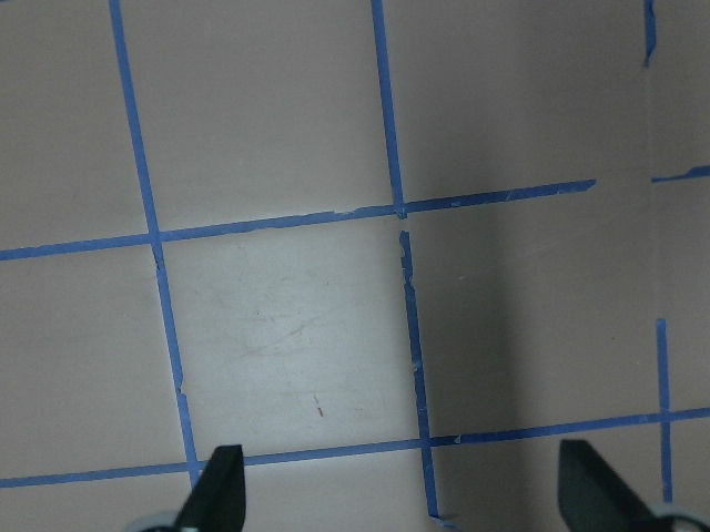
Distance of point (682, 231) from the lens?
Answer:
It's roughly 0.492 m from the lens.
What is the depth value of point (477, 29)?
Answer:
Maybe 0.471 m.
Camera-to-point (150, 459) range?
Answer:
About 0.535 m.
